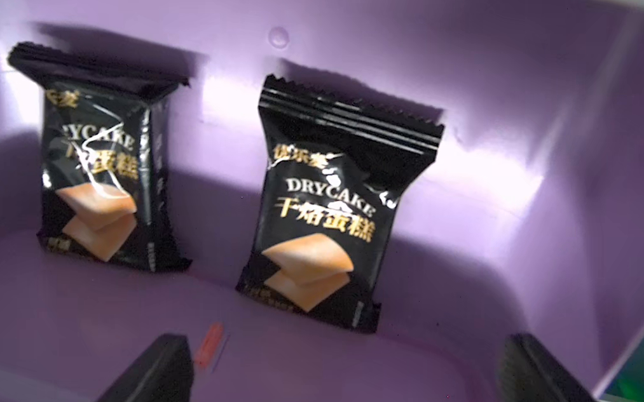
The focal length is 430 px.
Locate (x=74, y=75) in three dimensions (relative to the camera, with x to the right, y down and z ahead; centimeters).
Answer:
(-8.2, -3.9, 13.7)

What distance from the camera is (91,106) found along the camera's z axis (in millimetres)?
141

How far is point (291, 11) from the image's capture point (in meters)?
0.129

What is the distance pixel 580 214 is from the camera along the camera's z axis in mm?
132

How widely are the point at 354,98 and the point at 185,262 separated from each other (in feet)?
0.301

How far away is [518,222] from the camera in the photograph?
15.5 centimetres

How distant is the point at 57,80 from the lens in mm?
137

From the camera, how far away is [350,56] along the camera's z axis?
0.134m

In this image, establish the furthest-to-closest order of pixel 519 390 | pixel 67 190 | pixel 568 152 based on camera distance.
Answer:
pixel 67 190
pixel 568 152
pixel 519 390

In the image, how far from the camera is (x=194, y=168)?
16.2 centimetres

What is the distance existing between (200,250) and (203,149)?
4.0 cm

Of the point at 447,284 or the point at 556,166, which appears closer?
the point at 556,166

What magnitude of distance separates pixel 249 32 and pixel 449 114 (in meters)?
0.071

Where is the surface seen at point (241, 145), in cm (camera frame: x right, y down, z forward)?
(-2.9, -2.0, 15.5)

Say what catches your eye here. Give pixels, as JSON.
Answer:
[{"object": "drawer", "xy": [602, 144]}]

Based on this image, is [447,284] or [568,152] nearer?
[568,152]

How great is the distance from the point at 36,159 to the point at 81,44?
4.7cm

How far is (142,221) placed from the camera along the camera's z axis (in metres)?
0.159
